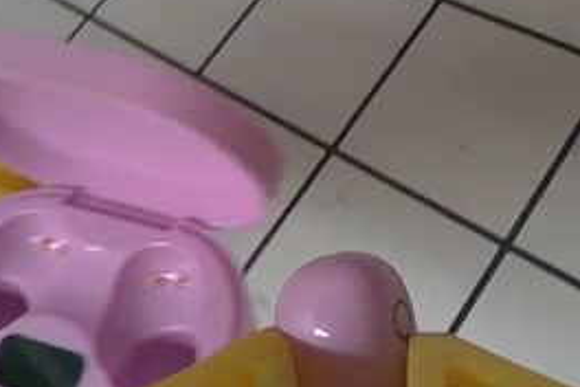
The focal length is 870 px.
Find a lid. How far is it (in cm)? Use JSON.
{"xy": [192, 168], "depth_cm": 13.9}
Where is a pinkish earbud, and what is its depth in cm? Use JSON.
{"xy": [343, 308], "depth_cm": 8.7}
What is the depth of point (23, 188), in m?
0.164
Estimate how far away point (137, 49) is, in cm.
51.0
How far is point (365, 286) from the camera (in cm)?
8.9
